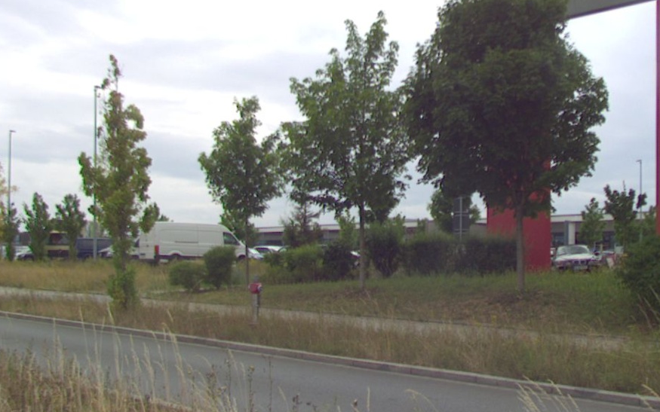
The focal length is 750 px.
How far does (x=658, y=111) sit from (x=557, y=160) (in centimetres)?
738

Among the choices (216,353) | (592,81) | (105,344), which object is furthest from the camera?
(592,81)

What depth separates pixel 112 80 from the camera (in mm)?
18393

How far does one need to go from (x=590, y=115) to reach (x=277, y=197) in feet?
38.0

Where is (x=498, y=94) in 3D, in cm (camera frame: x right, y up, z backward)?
(370, 235, -1642)

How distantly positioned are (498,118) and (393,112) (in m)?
6.26

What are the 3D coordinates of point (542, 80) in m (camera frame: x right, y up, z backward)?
(4.68, 2.67, -16.53)

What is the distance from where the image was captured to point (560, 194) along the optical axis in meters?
17.7

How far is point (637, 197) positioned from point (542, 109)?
15.7 m

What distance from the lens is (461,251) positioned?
84.8ft

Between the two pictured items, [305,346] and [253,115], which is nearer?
[305,346]

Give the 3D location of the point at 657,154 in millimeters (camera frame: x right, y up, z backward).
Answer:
(10313, 1559, -23418)

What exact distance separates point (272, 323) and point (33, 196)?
42546 millimetres

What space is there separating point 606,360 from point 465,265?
16.7m

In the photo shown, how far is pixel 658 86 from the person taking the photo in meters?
23.5

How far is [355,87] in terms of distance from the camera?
22.6 meters

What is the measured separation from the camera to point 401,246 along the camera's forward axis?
27541 millimetres

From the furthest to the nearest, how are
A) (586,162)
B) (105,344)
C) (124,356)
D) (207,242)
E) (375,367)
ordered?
(207,242), (586,162), (105,344), (124,356), (375,367)

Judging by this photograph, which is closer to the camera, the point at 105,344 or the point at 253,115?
the point at 105,344

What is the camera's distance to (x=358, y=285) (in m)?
24.3

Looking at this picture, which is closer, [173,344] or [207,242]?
[173,344]

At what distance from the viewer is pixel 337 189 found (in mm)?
22359

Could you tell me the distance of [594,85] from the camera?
686 inches
